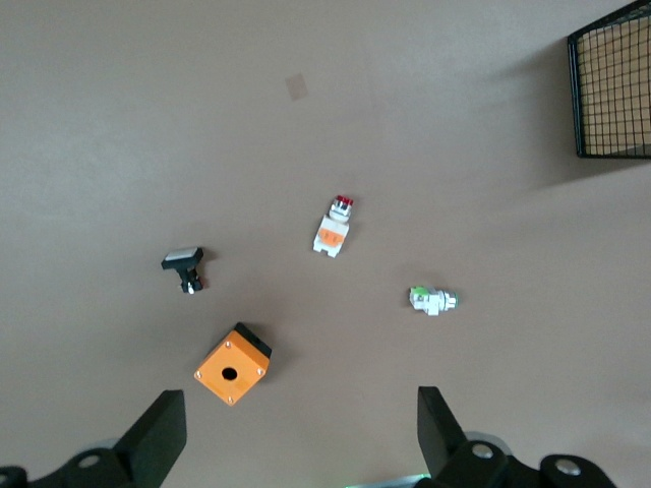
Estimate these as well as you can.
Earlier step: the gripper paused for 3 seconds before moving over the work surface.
Let me know the depth of the orange box @ [232, 365].
546 mm
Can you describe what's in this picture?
Black gripper fingers reach in from the bottom over a plain greyish surface holding an orange and black block, a few small connector-like parts and, at the top right, part of a black wire mesh basket.
How far is the orange box @ [232, 365] away from the point at [392, 283]?
255 mm
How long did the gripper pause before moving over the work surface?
3 seconds
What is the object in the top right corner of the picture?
A black wire mesh basket
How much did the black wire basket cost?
I can't tell its price from the photo.
